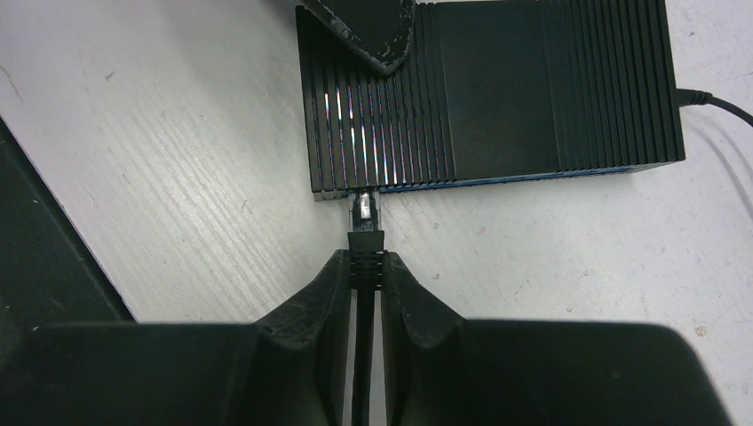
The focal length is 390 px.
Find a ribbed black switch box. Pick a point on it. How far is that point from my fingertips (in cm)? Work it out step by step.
Where the fingertips would meet: at (365, 259), depth: about 14.9 cm
Ribbed black switch box: at (527, 97), depth: about 13.5 cm
Forward = object depth - fingertip depth = 13.5 - 14.9 = -1.4 cm
Right of the fingertips: about 5.7 cm
Down from the fingertips: about -5.9 cm
Straight-line distance = sqrt(forward^2 + right^2 + down^2) = sqrt((-1.4)^2 + 5.7^2 + (-5.9)^2) = 8.3 cm
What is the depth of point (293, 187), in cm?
15.5
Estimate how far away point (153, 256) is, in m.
0.15
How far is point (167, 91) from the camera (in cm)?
15.2
